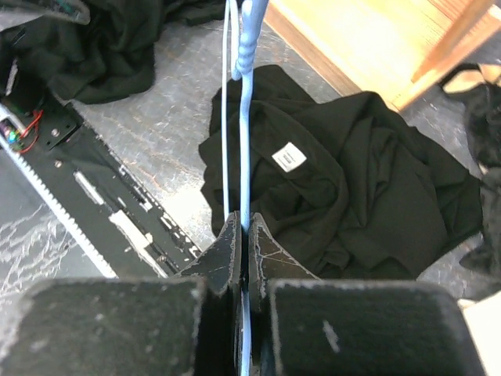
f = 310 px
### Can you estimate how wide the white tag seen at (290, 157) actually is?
3.2cm

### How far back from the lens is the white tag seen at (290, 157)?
39.5cm

